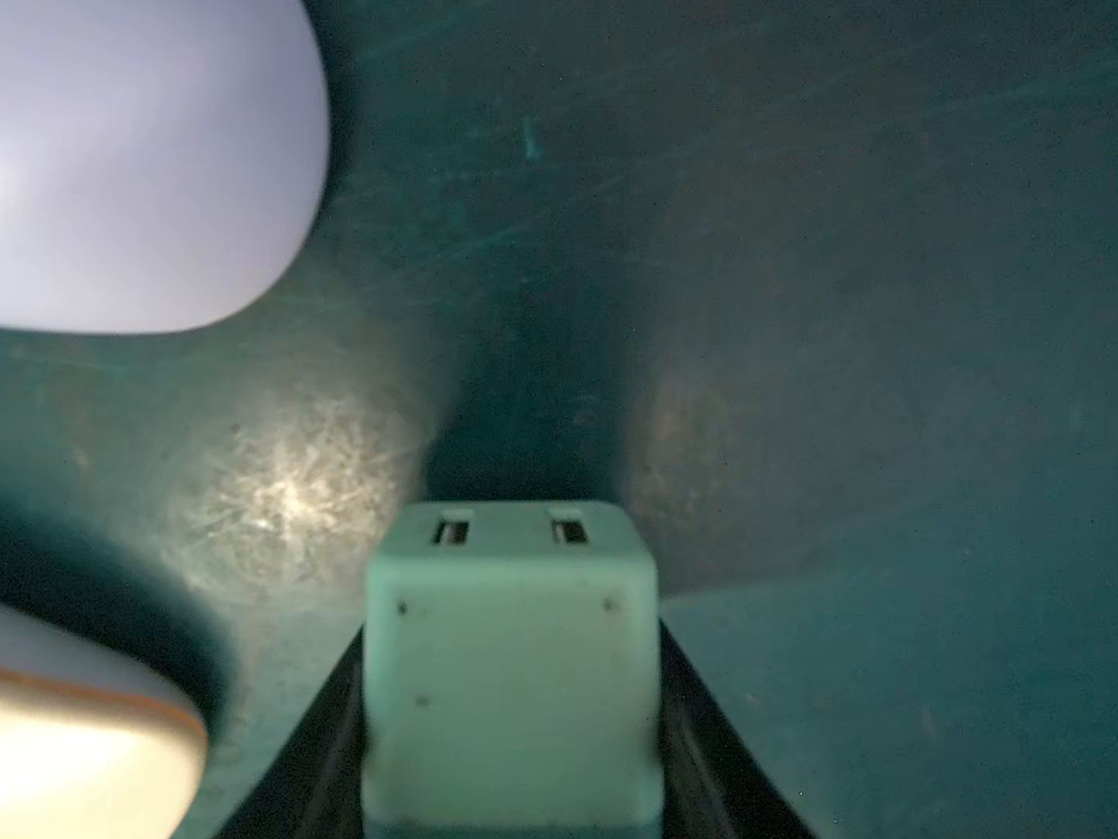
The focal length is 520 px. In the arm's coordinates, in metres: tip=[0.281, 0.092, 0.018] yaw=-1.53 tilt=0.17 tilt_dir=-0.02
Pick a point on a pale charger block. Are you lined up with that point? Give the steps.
Pale charger block: pixel (510, 691)
Where the gripper would land: (502, 660)
Error right in the picture ≈ 0.001 m
Error up in the picture ≈ 0.015 m, ignoring height (the point only appears below the landing spot because of the viewpoint)
Picture right, in the arm's axes = (cos(yaw), sin(yaw)) = (cos(-1.53), sin(-1.53)) = (0.041, -0.999)
Picture up, in the arm's axes = (-sin(yaw), cos(yaw)) = (0.999, 0.041)
Move = error right × picture right + error up × picture up = 0.001 × (0.041, -0.999) + 0.015 × (0.999, 0.041) = (0.015, 0.000) m
Target = tip + move = (0.281, 0.092) + (0.015, 0.000) = (0.296, 0.092) m
Length of the move = √(0.015² + 0.000²) = 0.015 m
Lined up (within 0.02 m)? 0.015 < 0.02, so yes
